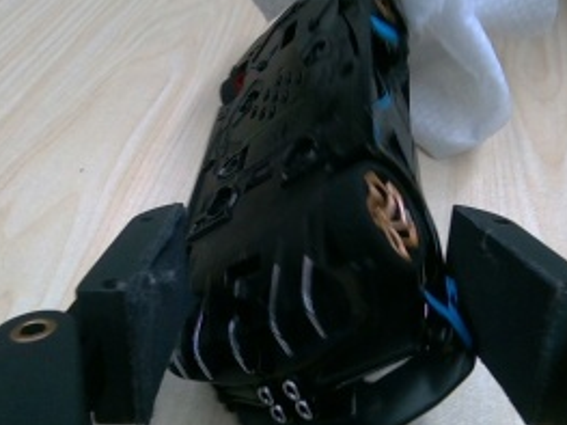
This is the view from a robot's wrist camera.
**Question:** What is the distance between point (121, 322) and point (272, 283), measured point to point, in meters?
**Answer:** Roughly 0.026 meters in a straight line.

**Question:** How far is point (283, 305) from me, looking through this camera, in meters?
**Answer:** Its depth is about 0.079 meters.

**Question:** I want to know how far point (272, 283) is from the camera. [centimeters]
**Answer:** Maybe 8.2 centimeters.

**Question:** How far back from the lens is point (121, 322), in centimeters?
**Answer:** Its depth is about 6.7 centimeters.

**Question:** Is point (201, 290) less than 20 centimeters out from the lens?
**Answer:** yep

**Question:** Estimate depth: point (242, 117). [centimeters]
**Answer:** Around 14.9 centimeters.

